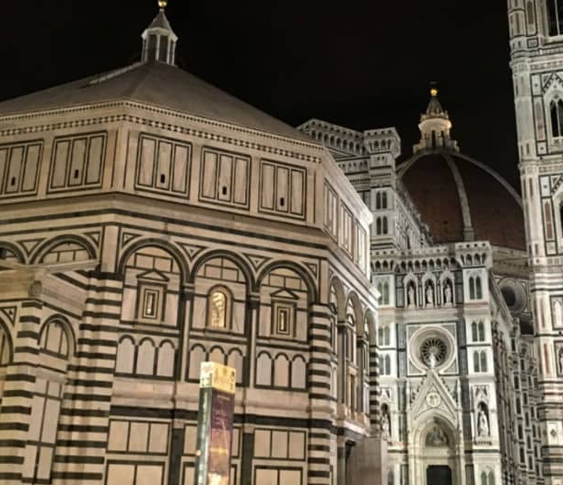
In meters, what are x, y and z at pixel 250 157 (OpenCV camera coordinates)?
(-0.96, -2.60, 24.07)

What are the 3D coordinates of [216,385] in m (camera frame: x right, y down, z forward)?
(-1.07, 2.33, 13.03)

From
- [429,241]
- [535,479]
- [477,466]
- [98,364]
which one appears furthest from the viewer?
[429,241]

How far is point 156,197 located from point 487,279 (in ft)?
96.3

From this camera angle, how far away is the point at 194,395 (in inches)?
831

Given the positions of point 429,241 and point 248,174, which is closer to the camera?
point 248,174

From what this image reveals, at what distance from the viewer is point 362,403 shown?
1084 inches

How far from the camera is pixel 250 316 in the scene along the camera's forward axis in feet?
73.4

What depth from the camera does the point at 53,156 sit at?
2292 centimetres

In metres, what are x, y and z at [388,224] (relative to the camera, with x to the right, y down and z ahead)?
(6.76, -1.15, 50.29)

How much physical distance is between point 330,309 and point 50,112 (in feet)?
33.4

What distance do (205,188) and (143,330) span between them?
4600mm

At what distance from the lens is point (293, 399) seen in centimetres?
2227

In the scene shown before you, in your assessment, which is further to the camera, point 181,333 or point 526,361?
point 526,361

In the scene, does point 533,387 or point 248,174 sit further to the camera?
point 533,387

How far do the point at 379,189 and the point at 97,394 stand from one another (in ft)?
111

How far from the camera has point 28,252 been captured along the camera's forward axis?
21989mm

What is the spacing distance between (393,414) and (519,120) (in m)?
18.9

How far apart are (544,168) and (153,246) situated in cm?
3098

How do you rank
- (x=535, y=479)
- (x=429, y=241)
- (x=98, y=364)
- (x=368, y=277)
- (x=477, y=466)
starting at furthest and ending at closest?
(x=429, y=241), (x=535, y=479), (x=477, y=466), (x=368, y=277), (x=98, y=364)

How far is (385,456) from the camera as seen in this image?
28.6 metres

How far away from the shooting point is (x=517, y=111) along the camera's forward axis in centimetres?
4742

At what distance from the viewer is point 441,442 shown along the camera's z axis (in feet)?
150
